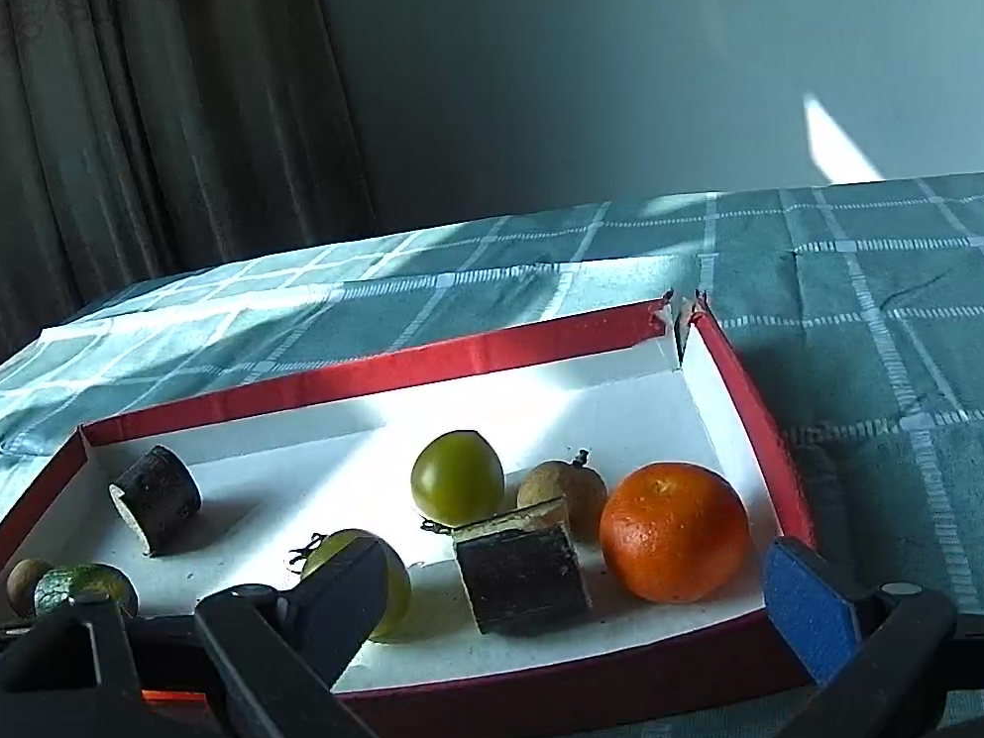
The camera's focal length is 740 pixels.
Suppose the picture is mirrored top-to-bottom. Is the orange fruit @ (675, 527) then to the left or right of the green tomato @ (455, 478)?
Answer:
right
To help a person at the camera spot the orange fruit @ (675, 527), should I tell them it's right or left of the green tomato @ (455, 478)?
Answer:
right
